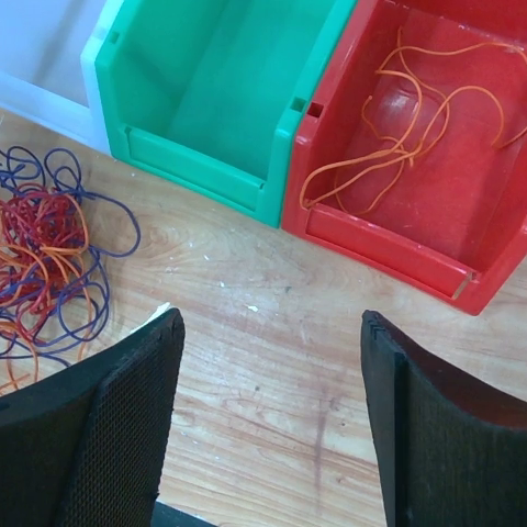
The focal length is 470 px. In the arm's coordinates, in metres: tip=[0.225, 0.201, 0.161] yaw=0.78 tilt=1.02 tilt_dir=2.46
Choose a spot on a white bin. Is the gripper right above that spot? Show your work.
White bin: pixel (26, 43)
Going straight down, the gripper lands at: (327, 326)
Error right in the picture ≈ -0.212 m
Error up in the picture ≈ 0.203 m
Picture right, in the arm's axes = (cos(yaw), sin(yaw)) = (cos(0.78), sin(0.78)) = (0.711, 0.703)
Picture up, in the arm's axes = (-sin(yaw), cos(yaw)) = (-0.703, 0.711)
Move = error right × picture right + error up × picture up = -0.212 × (0.711, 0.703) + 0.203 × (-0.703, 0.711) = (-0.293, -0.005) m
New position = tip + move = (0.225, 0.201) + (-0.293, -0.005) = (-0.068, 0.196) m
Distance to move = √((-0.293)² + (-0.005)²) = 0.293 m
Lined up (within 0.02 m)? 0.293 ≥ 0.02, so no
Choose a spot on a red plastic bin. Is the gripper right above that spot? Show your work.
Red plastic bin: pixel (456, 224)
Going straight down, the gripper lands at: (327, 326)
Error right in the picture ≈ 0.080 m
Error up in the picture ≈ 0.061 m
Picture right, in the arm's axes = (cos(yaw), sin(yaw)) = (cos(0.78), sin(0.78)) = (0.711, 0.703)
Picture up, in the arm's axes = (-sin(yaw), cos(yaw)) = (-0.703, 0.711)
Move = error right × picture right + error up × picture up = 0.080 × (0.711, 0.703) + 0.061 × (-0.703, 0.711) = (0.014, 0.100) m
New position = tip + move = (0.225, 0.201) + (0.014, 0.100) = (0.239, 0.301) m
Distance to move = √(0.014² + 0.100²) = 0.101 m
Lined up (within 0.02 m)? 0.101 ≥ 0.02, so no
